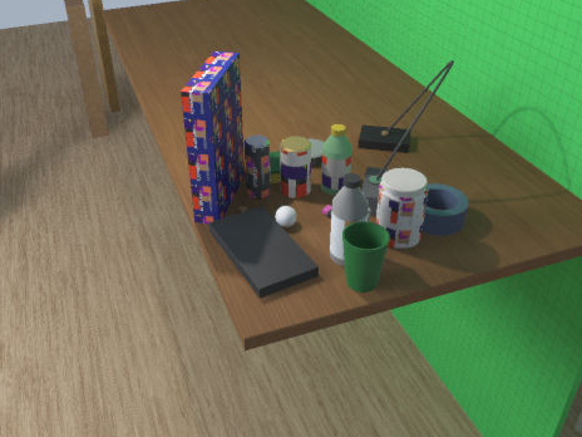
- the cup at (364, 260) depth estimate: 1.05 metres
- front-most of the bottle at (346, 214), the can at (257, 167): The bottle
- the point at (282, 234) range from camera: 1.21 metres
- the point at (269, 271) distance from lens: 1.12 metres
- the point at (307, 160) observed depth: 1.30 metres
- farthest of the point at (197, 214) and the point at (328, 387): The point at (328, 387)
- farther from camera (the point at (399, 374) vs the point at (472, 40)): The point at (399, 374)
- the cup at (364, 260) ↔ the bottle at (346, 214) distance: 0.09 metres
